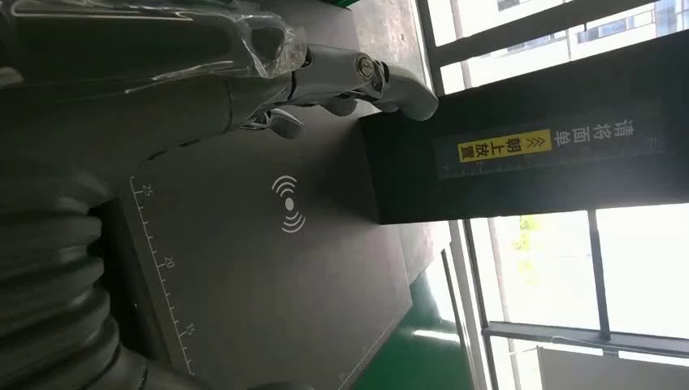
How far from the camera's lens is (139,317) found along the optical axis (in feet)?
0.754

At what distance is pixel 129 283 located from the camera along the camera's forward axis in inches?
8.88

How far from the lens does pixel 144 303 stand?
0.230m

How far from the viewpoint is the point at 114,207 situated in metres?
0.221
